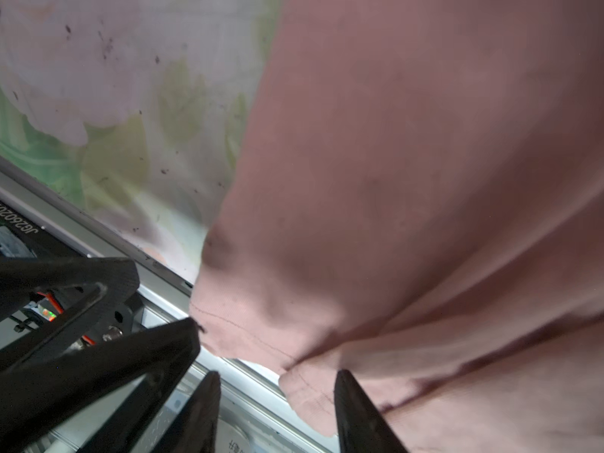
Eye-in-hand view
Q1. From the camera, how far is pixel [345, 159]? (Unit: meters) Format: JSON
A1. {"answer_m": 0.081}

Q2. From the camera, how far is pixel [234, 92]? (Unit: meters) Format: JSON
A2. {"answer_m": 0.083}

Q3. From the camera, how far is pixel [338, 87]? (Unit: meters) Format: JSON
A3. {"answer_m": 0.072}

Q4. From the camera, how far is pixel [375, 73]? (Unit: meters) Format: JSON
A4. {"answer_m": 0.067}

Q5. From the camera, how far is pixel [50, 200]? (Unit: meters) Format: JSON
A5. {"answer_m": 0.141}

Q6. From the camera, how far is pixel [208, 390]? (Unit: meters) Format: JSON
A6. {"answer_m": 0.076}

